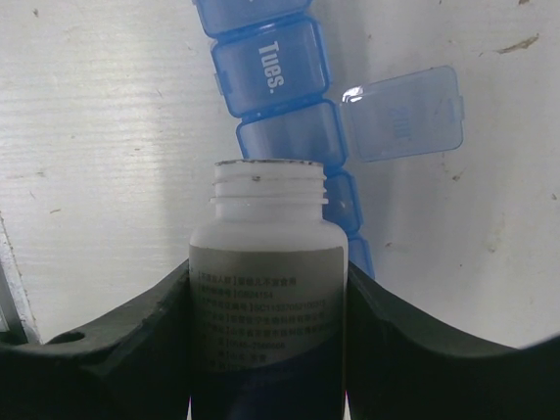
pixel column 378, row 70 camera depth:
15.8 centimetres
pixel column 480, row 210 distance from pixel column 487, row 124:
3.9 centimetres
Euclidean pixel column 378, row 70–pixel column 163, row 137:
9.5 centimetres
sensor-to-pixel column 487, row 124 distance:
16.5 centimetres
